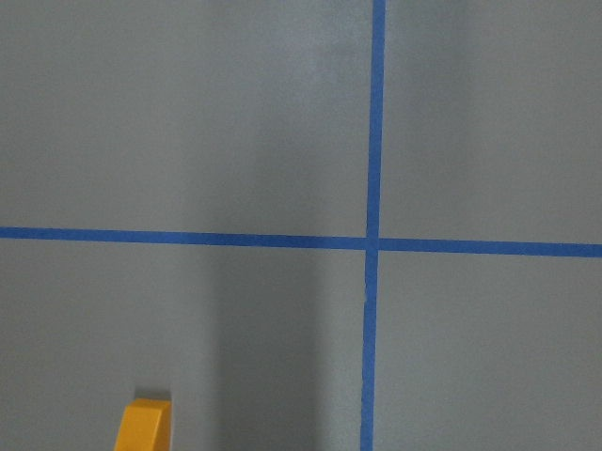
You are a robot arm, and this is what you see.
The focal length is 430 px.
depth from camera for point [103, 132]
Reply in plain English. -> I'd estimate 373 mm.
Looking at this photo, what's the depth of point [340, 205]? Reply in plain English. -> That's 348 mm.
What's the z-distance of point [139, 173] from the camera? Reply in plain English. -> 369 mm or so.
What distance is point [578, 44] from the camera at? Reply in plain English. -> The camera is 329 mm from point [578, 44].
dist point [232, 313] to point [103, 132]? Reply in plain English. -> The distance is about 190 mm.
